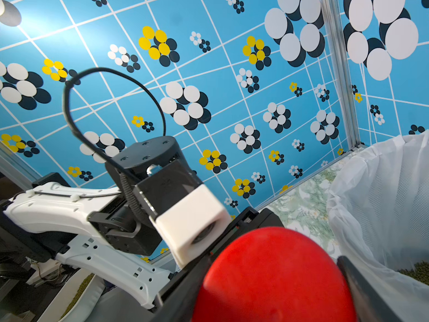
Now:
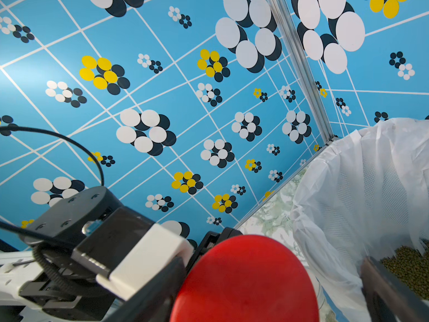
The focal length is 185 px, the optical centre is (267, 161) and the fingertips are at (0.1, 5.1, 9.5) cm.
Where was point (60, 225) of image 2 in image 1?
[142, 158]
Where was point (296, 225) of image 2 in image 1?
[333, 213]
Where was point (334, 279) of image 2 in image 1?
[373, 265]
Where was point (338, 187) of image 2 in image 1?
[371, 189]
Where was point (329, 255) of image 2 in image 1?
[364, 246]
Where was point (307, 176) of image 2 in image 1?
[344, 171]
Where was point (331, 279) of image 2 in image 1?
[370, 265]
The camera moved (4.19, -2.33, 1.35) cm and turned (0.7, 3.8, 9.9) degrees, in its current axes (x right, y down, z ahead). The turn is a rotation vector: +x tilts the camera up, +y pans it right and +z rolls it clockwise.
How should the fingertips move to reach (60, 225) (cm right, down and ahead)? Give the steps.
In image 1: (142, 158)
Lens distortion: small
With the camera's turn undone = (142, 158) rotated by (-0.7, -3.8, -9.9) degrees = (125, 184)
Shift in x = 125 - 60 = 65 px
Pixels from centre = 125 - 267 = -142 px
Depth = (focal length × move right - pixels from centre × move ahead) / shift = (185 × 4.19 - (-142) × 1.35) / 65 = (775.15 - (-191.7)) / 65 = 966.85 / 65 = 14.9 cm
Right of the camera ≈ -16.8 cm
Down from the camera ≈ 4.8 cm
From the fingertips = (right, down, depth) - fingertips = (-16.8, 4.8, 14.9) - (0.1, 5.1, 9.5) = (-16.9, -0.3, 5.4) cm
Between the fingers? no
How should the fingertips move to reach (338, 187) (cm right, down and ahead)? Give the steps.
In image 1: (371, 189)
Lens distortion: small
With the camera's turn undone = (371, 189) rotated by (-0.7, -3.8, -9.9) degrees = (359, 174)
Shift in x = 359 - 338 = 21 px
Pixels from centre = 359 - 267 = 92 px
Depth = (focal length × move right - pixels from centre × move ahead) / shift = (185 × 4.19 - 92 × 1.35) / 21 = (775.15 - 124.2) / 21 = 650.95 / 21 = 31.0 cm
Right of the camera ≈ 11.8 cm
Down from the camera ≈ 4.0 cm
From the fingertips = (right, down, depth) - fingertips = (11.8, 4.0, 31.0) - (0.1, 5.1, 9.5) = (11.7, -1.1, 21.5) cm
Between the fingers? no
